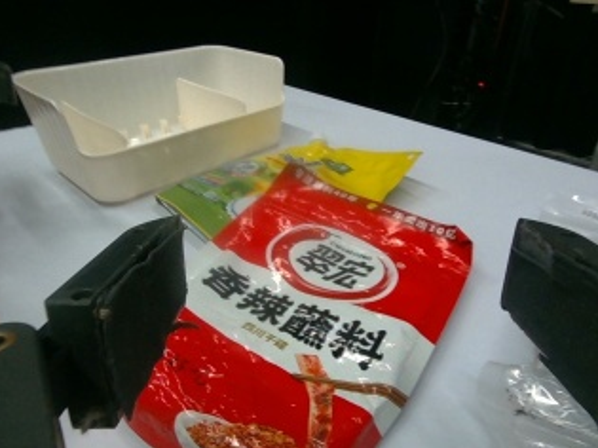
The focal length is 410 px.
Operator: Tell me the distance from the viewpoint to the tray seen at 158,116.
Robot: 485 millimetres
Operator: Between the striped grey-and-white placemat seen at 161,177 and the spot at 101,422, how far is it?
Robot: I don't see any striped grey-and-white placemat in this image.
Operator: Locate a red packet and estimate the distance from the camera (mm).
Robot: 319,308, 232 millimetres
